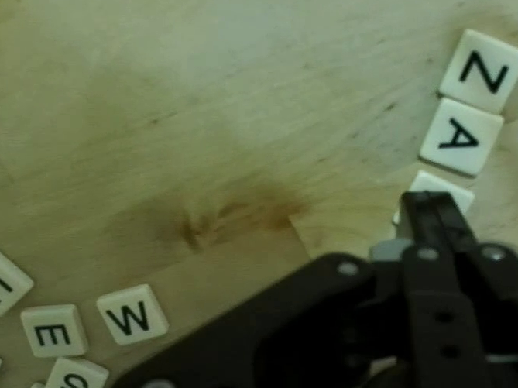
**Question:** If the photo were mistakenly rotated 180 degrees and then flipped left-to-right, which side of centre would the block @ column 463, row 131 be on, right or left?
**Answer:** right

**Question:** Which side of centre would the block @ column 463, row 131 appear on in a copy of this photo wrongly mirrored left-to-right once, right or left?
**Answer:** left

